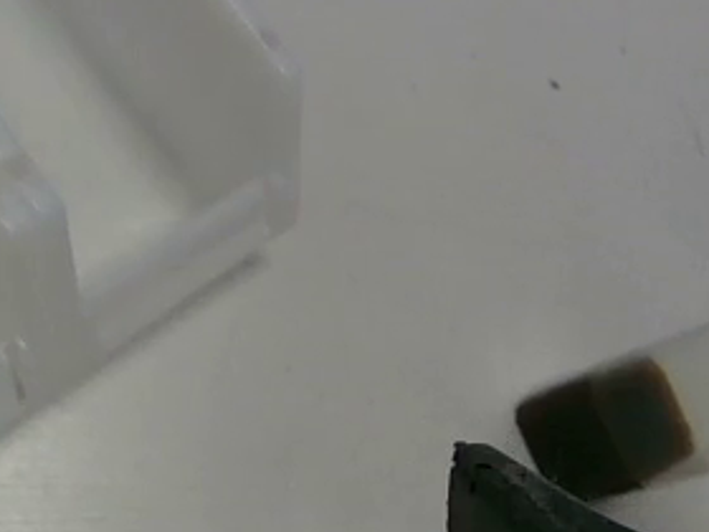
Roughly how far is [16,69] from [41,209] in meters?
0.124

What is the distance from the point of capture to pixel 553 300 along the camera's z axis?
0.505 metres

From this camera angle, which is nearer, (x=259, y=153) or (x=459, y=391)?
(x=259, y=153)

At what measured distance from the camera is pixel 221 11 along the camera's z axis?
35.0 cm

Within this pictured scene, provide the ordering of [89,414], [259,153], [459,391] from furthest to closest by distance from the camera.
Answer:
[459,391] → [259,153] → [89,414]

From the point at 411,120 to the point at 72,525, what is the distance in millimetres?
263

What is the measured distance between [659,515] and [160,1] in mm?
328

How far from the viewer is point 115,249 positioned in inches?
14.66

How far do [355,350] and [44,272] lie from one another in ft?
0.558

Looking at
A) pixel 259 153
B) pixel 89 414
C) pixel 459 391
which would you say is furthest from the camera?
pixel 459 391

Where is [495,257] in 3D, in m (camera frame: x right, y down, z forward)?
(0.065, -0.003, 0.492)

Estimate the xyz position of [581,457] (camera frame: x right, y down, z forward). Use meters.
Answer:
(0.094, 0.082, 0.434)

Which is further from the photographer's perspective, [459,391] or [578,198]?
[578,198]

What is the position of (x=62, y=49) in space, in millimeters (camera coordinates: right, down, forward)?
(-117, -86, 392)

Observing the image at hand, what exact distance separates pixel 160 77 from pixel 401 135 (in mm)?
142

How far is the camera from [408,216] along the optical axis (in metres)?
0.470

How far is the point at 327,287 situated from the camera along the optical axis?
427 mm

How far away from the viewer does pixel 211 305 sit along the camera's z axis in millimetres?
390

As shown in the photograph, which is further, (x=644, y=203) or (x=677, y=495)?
(x=644, y=203)

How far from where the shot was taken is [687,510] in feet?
1.643

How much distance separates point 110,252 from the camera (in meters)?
0.371

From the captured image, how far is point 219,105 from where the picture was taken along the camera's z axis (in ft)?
1.220

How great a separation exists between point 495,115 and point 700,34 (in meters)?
0.214
